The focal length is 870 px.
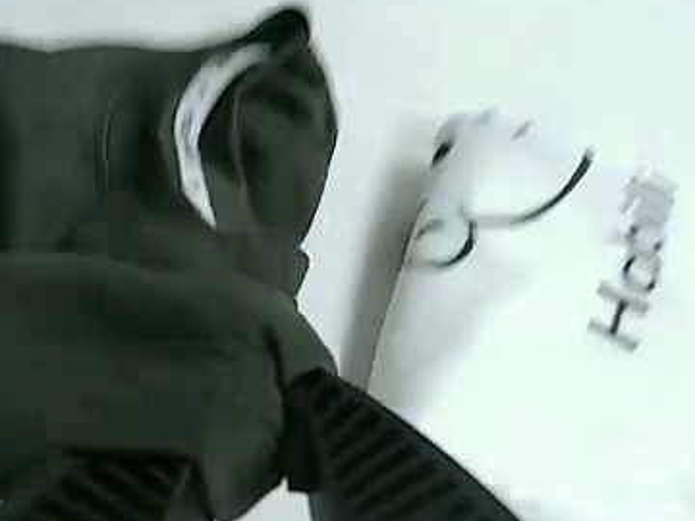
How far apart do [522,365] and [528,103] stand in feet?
0.422

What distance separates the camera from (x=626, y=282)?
0.294m

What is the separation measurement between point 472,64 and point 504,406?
15.5 centimetres

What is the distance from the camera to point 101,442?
11.0cm

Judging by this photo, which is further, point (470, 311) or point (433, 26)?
point (433, 26)

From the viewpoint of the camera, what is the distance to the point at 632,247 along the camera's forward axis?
0.300 metres

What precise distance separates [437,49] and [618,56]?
3.21 inches

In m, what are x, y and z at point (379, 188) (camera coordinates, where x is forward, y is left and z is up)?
(0.320, -0.012, 0.027)

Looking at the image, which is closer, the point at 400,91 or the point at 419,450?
the point at 419,450

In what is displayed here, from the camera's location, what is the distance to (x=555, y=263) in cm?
28.8

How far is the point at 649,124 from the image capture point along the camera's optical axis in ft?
1.188

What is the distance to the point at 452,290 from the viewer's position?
27.7cm

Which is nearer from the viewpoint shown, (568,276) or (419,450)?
(419,450)

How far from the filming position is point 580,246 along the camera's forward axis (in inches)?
11.56

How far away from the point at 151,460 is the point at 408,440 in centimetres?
3.3

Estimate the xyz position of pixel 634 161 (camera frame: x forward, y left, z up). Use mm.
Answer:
(352, -114, 40)

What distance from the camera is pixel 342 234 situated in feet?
1.010

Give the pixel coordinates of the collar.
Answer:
(238,118)
